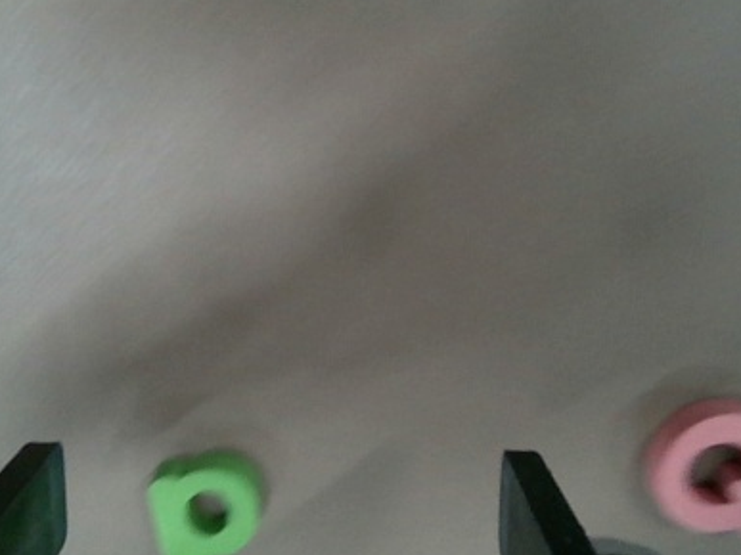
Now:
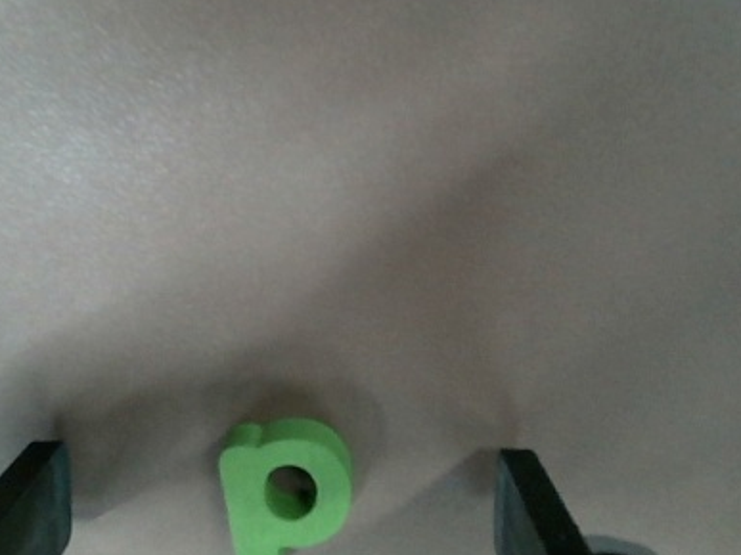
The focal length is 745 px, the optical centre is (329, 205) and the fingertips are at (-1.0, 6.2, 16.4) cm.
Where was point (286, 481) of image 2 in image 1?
[204, 502]
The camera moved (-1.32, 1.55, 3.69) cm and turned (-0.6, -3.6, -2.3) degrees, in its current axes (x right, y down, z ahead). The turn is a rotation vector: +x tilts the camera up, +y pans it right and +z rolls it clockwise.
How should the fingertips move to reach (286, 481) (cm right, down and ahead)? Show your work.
In image 1: (204, 502)
Lens distortion: small
Without the rotation = (204, 502) rotated by (0.6, 3.6, 2.3) degrees = (241, 486)
Shift in x = 241 − 286 = -45 px
Pixels from centre = 241 − 329 = -88 px
Depth = (focal length × move right − pixels from centre × move ahead) / shift = (745 × (-1.32) − (-88) × 3.69) / (-45) = (-983.4 − (-324.72)) / (-45) = -658.68 / (-45) = 14.6 cm
Right of the camera = (x − centre x) × depth / focal length = (286 − 329) × 14.6 / 745 = -0.8 cm
Down from the camera = (y − centre y) × depth / focal length = (481 − 205) × 14.6 / 745 = 5.4 cm
Offset = (right, down, depth) − fingertips = (-0.8, 5.4, 14.6) − (-1.0, 6.2, 16.4) = (0.2, -0.8, -1.8) cm
Between the fingers? yes
